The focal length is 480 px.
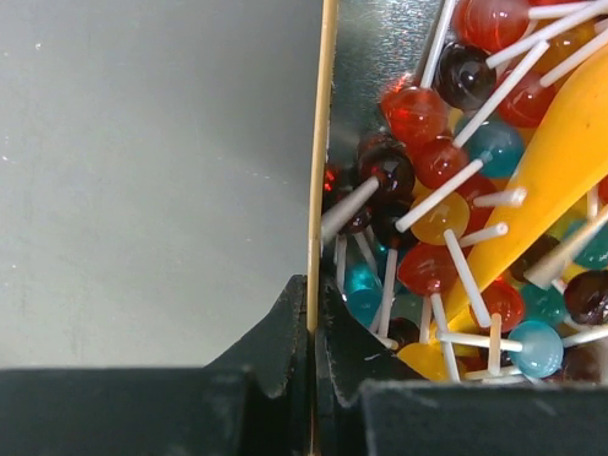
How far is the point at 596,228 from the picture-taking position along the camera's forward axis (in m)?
0.113

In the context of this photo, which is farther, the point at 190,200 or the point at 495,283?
the point at 190,200

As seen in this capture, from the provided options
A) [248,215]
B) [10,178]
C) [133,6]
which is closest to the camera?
[133,6]

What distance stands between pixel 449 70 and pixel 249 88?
6.7 centimetres

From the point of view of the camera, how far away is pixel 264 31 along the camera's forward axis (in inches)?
5.78

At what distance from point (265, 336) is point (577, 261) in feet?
0.277

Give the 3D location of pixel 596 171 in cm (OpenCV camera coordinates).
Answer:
(5.1, -1.0, 8.3)

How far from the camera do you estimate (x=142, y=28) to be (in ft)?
0.517

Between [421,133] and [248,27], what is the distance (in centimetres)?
6.6

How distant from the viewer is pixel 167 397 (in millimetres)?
33

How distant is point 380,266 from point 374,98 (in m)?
0.051

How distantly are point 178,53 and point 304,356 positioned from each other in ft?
0.378

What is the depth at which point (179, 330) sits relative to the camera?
218 mm

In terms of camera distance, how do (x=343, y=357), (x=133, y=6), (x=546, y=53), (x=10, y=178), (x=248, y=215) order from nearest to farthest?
(x=343, y=357), (x=546, y=53), (x=133, y=6), (x=248, y=215), (x=10, y=178)

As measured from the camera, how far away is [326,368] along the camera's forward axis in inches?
3.13

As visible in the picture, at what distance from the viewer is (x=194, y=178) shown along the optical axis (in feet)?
0.586

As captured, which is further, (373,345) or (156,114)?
(156,114)

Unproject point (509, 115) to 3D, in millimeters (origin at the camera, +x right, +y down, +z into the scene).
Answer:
(51, -28, 118)

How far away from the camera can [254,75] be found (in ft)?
0.506

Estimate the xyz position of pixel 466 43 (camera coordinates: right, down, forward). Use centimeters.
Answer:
(4.0, -4.6, 11.7)

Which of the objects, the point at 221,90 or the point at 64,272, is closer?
the point at 221,90

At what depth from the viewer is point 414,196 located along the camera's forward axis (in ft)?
0.422

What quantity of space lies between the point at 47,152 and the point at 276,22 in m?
0.112
